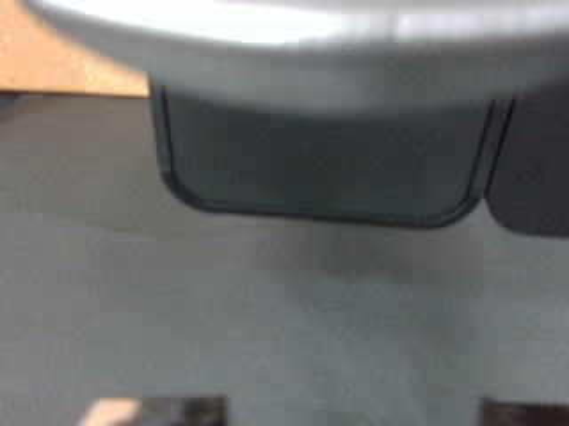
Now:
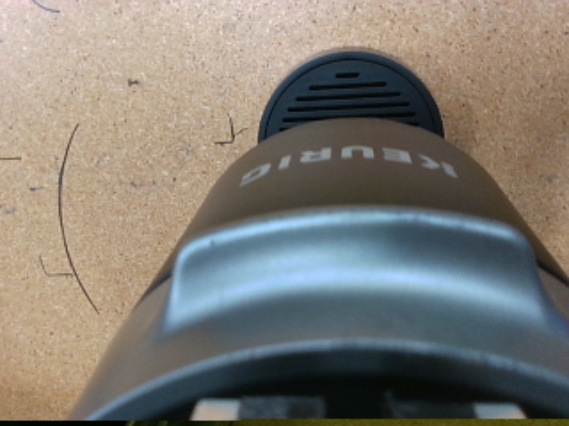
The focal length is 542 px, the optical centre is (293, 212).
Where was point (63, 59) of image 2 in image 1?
out of view
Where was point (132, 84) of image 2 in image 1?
out of view
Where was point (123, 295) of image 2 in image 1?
out of view
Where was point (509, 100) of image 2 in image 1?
out of view
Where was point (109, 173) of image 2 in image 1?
out of view
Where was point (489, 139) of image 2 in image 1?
out of view
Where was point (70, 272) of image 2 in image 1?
out of view
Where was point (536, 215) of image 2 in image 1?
out of view
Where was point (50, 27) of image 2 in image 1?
out of view
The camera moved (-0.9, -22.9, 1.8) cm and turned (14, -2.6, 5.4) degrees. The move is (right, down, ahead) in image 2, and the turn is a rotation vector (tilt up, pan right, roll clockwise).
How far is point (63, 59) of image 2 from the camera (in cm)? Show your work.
Match in image 1: out of view, so can't triangulate
Estimated depth ≈ 37.5 cm
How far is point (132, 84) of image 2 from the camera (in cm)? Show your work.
Match in image 1: out of view, so can't triangulate
Estimated depth ≈ 37.8 cm
